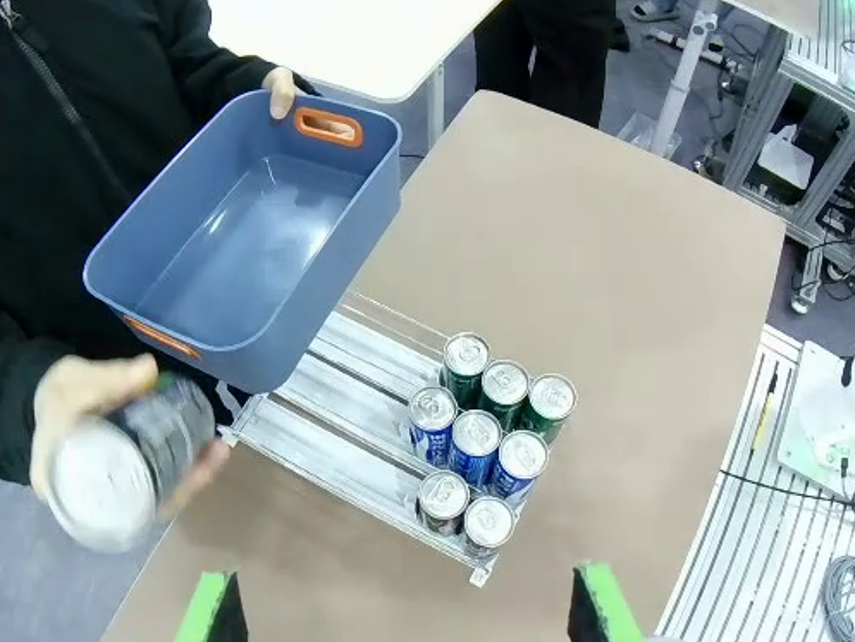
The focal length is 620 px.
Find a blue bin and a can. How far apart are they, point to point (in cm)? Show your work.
Blue bin: pixel (236, 253), depth ≈ 58.5 cm
Can: pixel (442, 494), depth ≈ 62.5 cm
Gap across the image ≈ 31.7 cm
Depth gap = 62.5 - 58.5 = 4.0 cm
Straight-line distance = sqrt(gap across the image^2 + depth gap^2) = sqrt(31.7^2 + 4.0^2) = 32.0 cm
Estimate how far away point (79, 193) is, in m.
0.551
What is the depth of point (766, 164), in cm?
175.7
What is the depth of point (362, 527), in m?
0.738
